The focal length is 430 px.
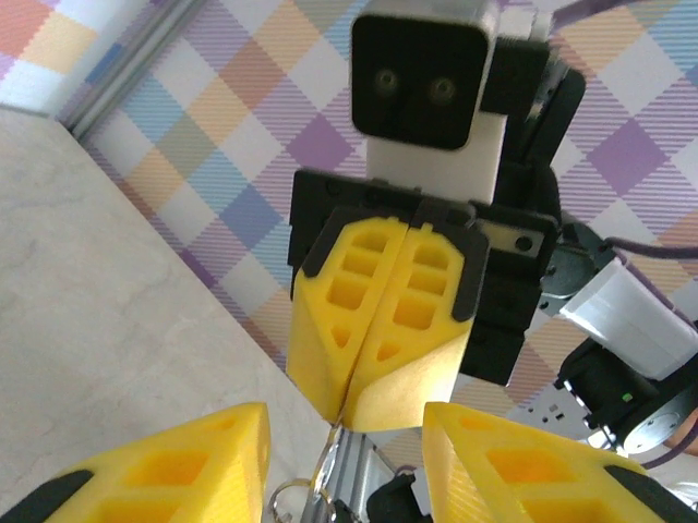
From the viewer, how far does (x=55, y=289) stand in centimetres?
47.2

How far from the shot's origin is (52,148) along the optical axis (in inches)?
26.09

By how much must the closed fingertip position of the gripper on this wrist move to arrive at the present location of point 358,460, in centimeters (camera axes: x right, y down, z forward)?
(2.6, 30.1, 63.3)

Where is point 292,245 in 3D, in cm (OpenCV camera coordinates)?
(-2.1, -0.7, 17.9)

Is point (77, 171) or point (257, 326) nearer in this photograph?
point (77, 171)

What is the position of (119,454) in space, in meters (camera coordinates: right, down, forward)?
(-0.036, 0.031, 0.068)

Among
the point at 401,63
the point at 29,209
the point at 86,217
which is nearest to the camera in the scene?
the point at 401,63

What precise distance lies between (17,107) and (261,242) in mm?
432

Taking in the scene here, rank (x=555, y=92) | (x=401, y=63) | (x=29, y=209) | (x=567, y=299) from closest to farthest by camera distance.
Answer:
(x=401, y=63)
(x=555, y=92)
(x=567, y=299)
(x=29, y=209)

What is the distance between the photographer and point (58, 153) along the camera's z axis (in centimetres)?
66.4

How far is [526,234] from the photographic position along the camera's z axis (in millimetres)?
161

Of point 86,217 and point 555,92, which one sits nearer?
point 555,92

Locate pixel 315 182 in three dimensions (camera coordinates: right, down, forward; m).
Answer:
(-0.010, -0.031, 0.164)

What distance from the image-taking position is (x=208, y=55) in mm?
752

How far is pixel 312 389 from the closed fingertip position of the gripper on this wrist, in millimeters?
20

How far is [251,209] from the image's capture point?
30.82 inches

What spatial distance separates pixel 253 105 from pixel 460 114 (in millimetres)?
685

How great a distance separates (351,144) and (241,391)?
0.441 metres

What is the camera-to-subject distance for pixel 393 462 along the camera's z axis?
80.9 centimetres

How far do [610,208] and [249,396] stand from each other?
25.21 inches

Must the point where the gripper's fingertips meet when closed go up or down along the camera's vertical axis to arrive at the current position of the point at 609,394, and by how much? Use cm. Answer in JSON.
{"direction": "down", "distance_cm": 8.9}

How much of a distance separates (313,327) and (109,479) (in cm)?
5.7

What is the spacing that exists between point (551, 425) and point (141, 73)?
834mm

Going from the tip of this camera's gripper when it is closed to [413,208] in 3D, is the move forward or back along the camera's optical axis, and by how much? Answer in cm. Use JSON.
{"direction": "forward", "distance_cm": 6.4}

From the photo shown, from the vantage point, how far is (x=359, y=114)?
0.499ft

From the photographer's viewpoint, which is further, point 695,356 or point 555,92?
point 695,356

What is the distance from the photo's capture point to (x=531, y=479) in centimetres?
7.1
